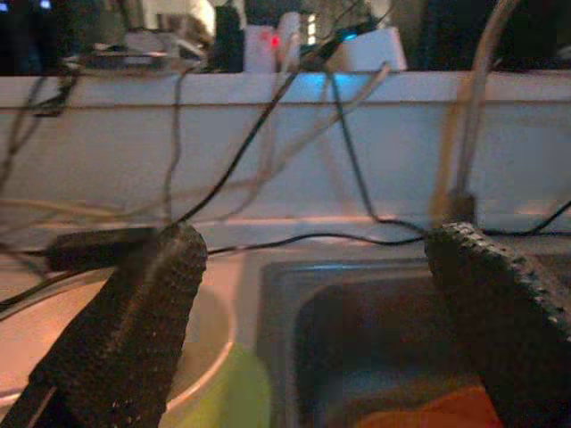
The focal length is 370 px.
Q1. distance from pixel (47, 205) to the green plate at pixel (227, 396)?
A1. about 0.379 m

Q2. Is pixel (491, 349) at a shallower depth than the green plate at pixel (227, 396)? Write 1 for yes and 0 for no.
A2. 1

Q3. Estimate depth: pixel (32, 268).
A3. about 0.449 m

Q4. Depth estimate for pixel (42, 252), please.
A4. about 0.463 m

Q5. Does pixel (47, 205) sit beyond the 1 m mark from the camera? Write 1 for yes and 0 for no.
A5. 0

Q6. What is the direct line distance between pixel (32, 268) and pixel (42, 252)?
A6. about 0.023 m

